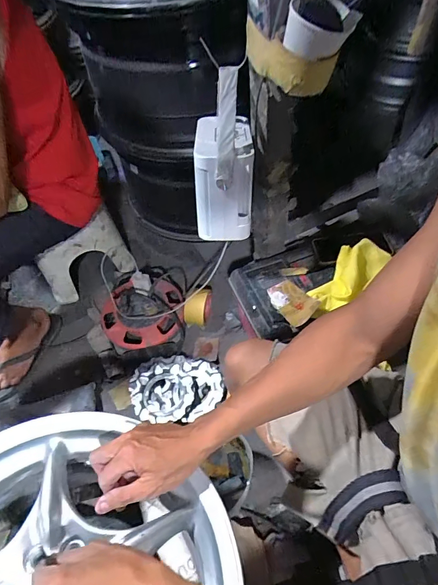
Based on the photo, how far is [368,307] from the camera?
15.11 inches

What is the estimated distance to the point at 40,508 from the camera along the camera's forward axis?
0.42m

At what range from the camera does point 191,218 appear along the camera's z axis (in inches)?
43.39

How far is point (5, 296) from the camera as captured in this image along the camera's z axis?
3.351 ft

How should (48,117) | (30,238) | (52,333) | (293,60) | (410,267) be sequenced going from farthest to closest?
(52,333)
(30,238)
(48,117)
(293,60)
(410,267)

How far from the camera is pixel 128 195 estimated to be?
1.21m

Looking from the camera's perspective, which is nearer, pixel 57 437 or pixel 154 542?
pixel 154 542

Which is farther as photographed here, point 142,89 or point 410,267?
point 142,89

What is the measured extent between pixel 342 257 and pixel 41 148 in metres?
0.62

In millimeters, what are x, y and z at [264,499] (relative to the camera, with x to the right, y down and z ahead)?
(89, 405, 693)

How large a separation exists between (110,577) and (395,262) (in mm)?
410

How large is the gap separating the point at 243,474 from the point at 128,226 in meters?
0.79

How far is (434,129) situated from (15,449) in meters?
1.24

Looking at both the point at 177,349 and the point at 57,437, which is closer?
the point at 57,437

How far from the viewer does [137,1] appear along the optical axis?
2.002 ft

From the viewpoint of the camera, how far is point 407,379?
1.085ft

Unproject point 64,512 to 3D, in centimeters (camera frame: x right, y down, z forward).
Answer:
(-18.7, 26.6, 42.9)

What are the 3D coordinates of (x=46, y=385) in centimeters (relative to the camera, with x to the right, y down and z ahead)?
(-42.5, 23.0, 87.9)

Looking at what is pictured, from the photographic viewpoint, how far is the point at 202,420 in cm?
44.0

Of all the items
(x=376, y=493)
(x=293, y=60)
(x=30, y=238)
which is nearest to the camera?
(x=376, y=493)

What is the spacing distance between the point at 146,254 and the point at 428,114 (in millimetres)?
914

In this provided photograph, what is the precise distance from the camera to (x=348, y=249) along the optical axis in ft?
2.47

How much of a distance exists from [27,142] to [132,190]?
0.59 meters
